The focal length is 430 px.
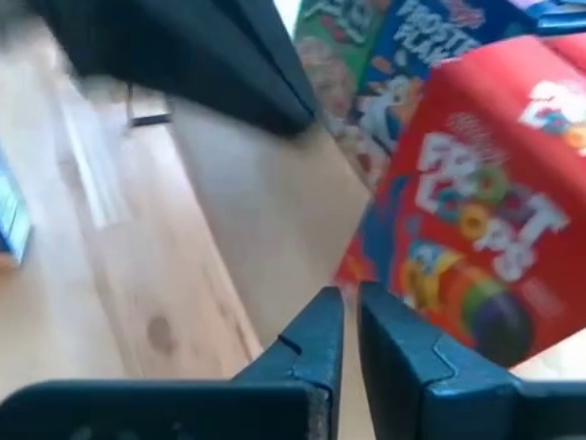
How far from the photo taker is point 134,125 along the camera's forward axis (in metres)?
0.45

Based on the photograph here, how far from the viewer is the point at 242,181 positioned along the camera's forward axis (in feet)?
0.77

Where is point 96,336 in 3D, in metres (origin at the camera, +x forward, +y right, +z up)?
(0.313, -0.141, -0.084)

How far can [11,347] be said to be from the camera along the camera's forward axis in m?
0.30

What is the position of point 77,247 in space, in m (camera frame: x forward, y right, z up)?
(0.353, -0.173, -0.023)

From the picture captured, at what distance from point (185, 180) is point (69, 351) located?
0.18m

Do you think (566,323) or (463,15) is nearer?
(566,323)

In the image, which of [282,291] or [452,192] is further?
[282,291]

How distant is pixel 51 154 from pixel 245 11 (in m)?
0.34

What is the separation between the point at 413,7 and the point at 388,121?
0.05 m

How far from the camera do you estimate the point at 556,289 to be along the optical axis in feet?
0.34

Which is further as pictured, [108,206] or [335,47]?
[108,206]

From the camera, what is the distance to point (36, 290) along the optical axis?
32.6 centimetres

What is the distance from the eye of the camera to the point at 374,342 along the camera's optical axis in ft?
0.27

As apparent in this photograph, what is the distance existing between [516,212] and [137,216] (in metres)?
0.34

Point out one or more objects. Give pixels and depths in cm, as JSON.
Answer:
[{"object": "red column", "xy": [542, 184], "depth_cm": 9.9}]

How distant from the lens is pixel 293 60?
0.457 feet

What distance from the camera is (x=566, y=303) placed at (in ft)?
0.34
